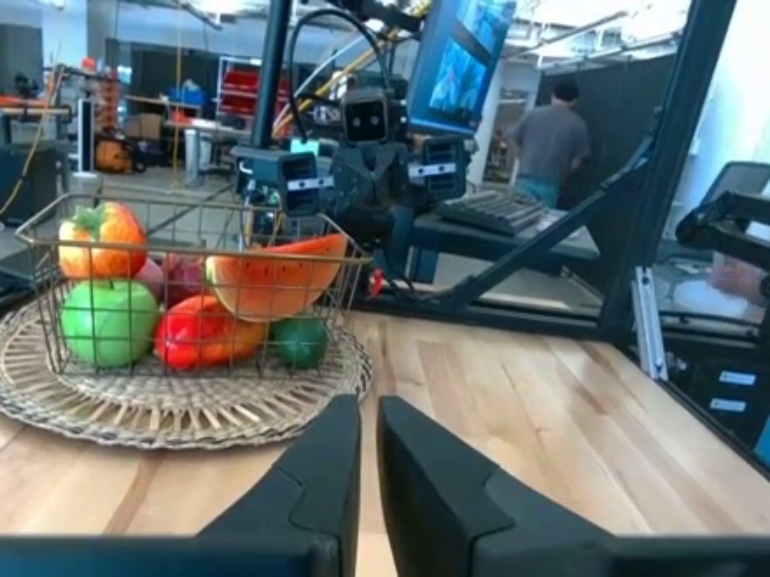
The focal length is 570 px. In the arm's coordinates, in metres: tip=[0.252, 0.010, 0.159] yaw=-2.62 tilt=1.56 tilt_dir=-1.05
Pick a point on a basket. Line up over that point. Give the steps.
Basket: pixel (217, 299)
Going straight down, the gripper lands: below the image
Gap right in the image ≈ -0.074 m
Gap up in the image ≈ 0.294 m
Image right, in the arm's axes = (cos(yaw), sin(yaw)) = (cos(-2.62), sin(-2.62)) = (-0.867, -0.498)
Image up, in the arm's axes = (-sin(yaw), cos(yaw)) = (0.498, -0.867)
Move = gap right · image right + gap up · image up = -0.074 · (-0.867, -0.498) + 0.294 · (0.498, -0.867) = (0.211, -0.218) m
Target = tip + move = (0.252, 0.010) + (0.211, -0.218) = (0.463, -0.208) m
Length of the move = √(0.211² + (-0.218)²) = 0.303 m
Lined up to begin with (within 0.02 m)? 0.303 ≥ 0.02, so no
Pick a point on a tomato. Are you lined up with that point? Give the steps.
Tomato: pixel (202, 338)
Going straight down, the gripper lands: below the image
Gap right in the image ≈ -0.080 m
Gap up in the image ≈ 0.272 m
Image right, in the arm's axes = (cos(yaw), sin(yaw)) = (cos(-2.62), sin(-2.62)) = (-0.867, -0.498)
Image up, in the arm's axes = (-sin(yaw), cos(yaw)) = (0.498, -0.867)
Move = gap right · image right + gap up · image up = -0.080 · (-0.867, -0.498) + 0.272 · (0.498, -0.867) = (0.205, -0.196) m
Target = tip + move = (0.252, 0.010) + (0.205, -0.196) = (0.457, -0.186) m
Length of the move = √(0.205² + (-0.196)²) = 0.284 m
Lined up (within 0.02 m)? 0.284 ≥ 0.02, so no
